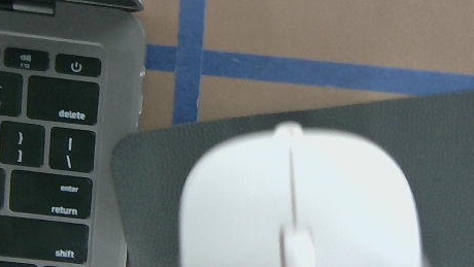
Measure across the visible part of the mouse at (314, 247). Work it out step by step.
True size ≈ 8.6 cm
Edges: (179, 247), (420, 247)
Size in the image = 420 - 179 = 241 px
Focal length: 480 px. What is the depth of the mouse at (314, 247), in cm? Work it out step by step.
Depth = focal length × true size / size in the image = 480 × 8.6 / 241 = 17.1 cm
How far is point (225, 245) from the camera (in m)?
0.162
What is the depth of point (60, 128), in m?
0.182
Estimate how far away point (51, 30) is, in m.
0.177
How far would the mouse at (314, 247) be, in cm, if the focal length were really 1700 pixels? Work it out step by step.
Depth = focal length × true size / size in the image = 1700 × 8.6 / 241 = 60.7 cm
